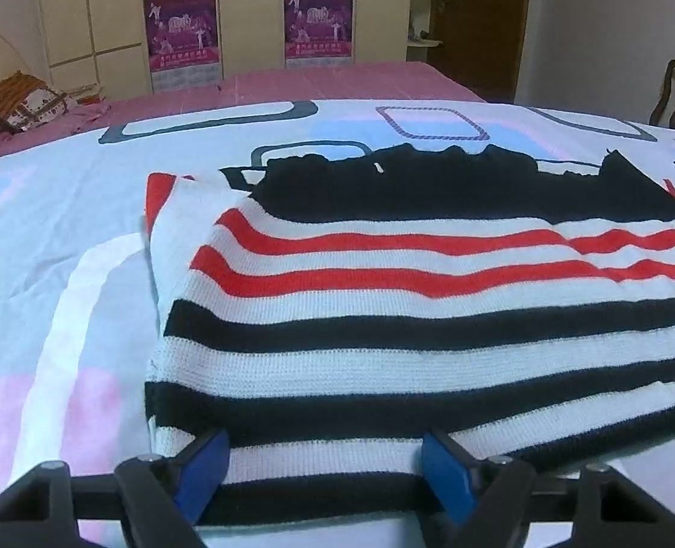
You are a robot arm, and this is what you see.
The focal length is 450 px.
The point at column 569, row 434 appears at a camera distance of 0.156 meters.
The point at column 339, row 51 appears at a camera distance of 2.475 meters.
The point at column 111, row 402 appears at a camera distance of 0.166 meters.
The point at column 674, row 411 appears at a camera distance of 0.163 meters.
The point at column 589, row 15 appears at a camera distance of 2.431 meters.
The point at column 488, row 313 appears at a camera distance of 0.199 meters.
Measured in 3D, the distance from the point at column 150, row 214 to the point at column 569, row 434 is 0.261 meters.
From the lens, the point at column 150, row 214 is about 0.265 meters away.
